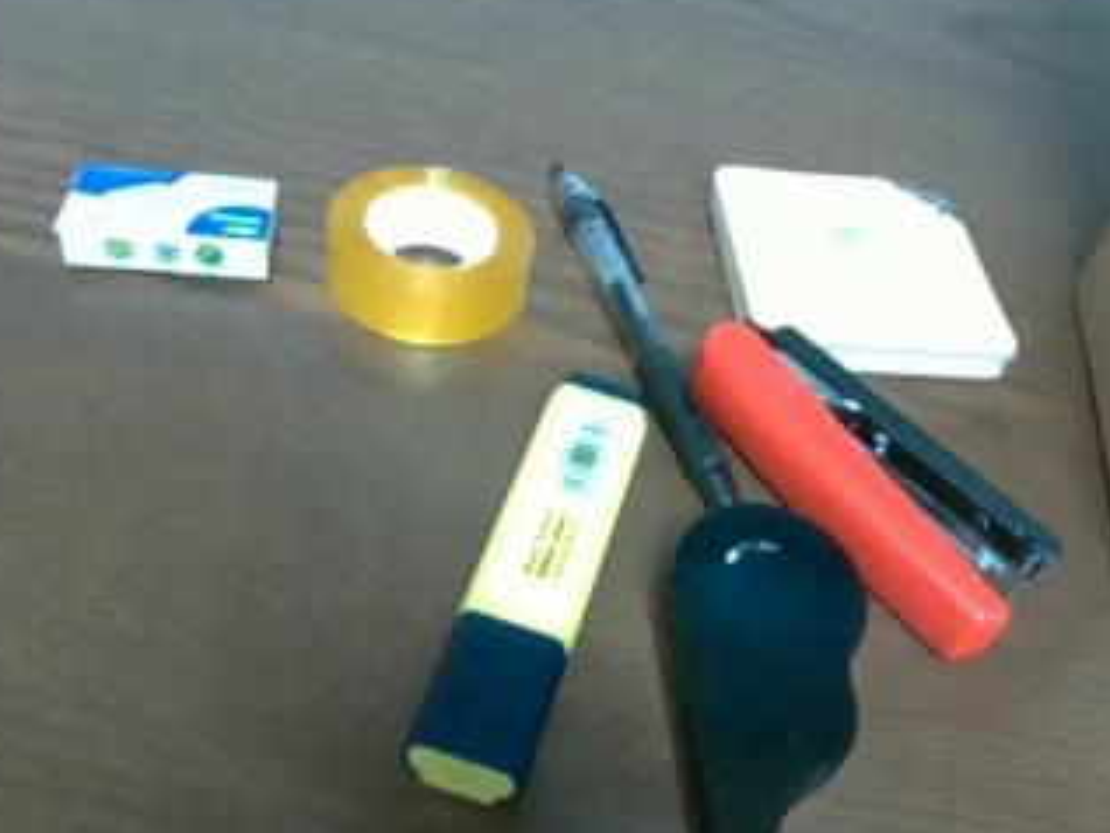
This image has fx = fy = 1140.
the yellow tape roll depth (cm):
31.1
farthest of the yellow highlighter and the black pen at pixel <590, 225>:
black pen
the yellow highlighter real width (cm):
2.4
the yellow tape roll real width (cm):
5.3
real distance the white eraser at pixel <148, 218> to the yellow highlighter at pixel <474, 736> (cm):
16.8
